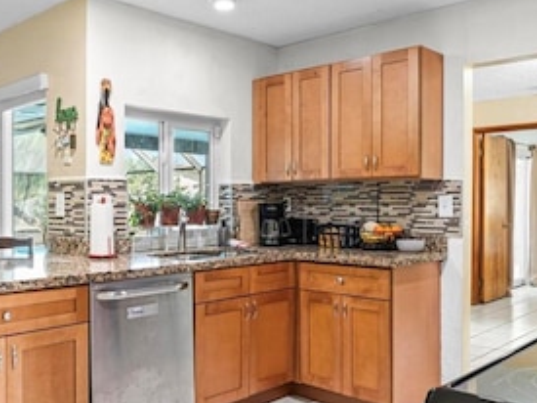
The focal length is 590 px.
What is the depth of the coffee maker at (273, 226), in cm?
429.7
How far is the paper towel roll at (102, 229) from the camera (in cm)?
328.3
